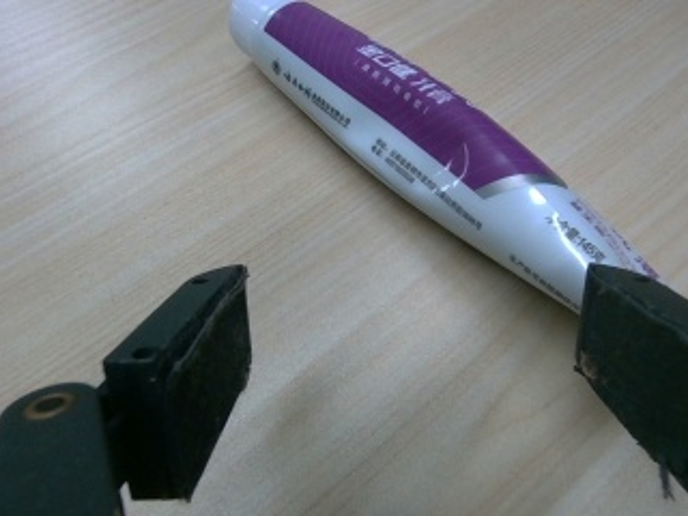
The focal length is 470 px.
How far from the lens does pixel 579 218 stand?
11.8 centimetres

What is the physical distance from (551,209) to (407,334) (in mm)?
52

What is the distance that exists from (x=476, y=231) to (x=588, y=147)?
0.07 meters

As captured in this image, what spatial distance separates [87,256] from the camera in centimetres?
15.2

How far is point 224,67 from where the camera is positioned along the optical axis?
0.19m

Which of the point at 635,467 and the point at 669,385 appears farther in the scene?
the point at 635,467

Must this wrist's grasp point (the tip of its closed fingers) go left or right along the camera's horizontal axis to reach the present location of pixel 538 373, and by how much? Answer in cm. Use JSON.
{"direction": "right", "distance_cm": 3.5}

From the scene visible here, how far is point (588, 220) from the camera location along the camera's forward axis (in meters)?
0.12

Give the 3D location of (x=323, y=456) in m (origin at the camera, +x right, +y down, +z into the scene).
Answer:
(-0.005, 0.050, 0.117)

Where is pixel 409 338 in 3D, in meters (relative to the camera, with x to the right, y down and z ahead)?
(0.019, 0.023, 0.131)

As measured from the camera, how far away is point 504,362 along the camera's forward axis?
0.12m

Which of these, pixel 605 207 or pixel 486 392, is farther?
pixel 605 207

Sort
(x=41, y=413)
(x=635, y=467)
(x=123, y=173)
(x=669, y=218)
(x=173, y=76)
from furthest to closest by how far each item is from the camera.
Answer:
1. (x=173, y=76)
2. (x=123, y=173)
3. (x=669, y=218)
4. (x=635, y=467)
5. (x=41, y=413)

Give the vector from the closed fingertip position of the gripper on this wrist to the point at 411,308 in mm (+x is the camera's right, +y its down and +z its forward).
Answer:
(2, 7, 23)

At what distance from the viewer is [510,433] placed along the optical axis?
11.6 centimetres

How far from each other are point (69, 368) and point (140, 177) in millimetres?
68

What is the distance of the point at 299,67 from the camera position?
0.523 feet

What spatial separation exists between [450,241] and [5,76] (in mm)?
192

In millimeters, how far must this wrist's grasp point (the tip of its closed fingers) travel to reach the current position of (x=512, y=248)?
32

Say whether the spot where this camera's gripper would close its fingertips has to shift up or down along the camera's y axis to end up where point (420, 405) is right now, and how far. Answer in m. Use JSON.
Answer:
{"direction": "down", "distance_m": 0.031}

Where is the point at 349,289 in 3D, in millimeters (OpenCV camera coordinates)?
(2, 9, 140)

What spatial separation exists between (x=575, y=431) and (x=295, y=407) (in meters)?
0.07

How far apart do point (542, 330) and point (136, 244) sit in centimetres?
12.7

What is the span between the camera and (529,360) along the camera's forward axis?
124mm

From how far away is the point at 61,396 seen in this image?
2.59 inches

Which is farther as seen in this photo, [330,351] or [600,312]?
[330,351]

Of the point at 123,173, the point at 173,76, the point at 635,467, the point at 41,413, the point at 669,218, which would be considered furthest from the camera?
the point at 173,76
